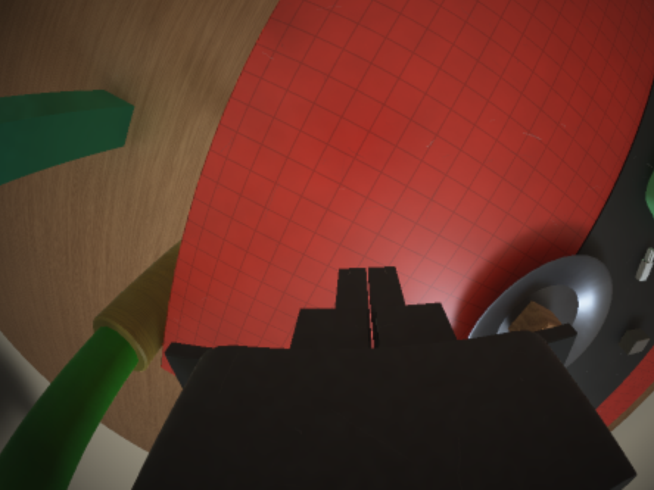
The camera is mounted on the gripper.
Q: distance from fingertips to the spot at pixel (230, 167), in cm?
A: around 14.3cm
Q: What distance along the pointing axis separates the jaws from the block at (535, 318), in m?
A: around 0.073m
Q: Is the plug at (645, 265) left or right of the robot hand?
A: right
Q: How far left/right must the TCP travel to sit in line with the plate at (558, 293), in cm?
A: 19.7cm to the right
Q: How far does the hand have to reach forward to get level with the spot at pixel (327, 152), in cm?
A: around 9.6cm
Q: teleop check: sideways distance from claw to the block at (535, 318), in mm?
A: 158mm to the right
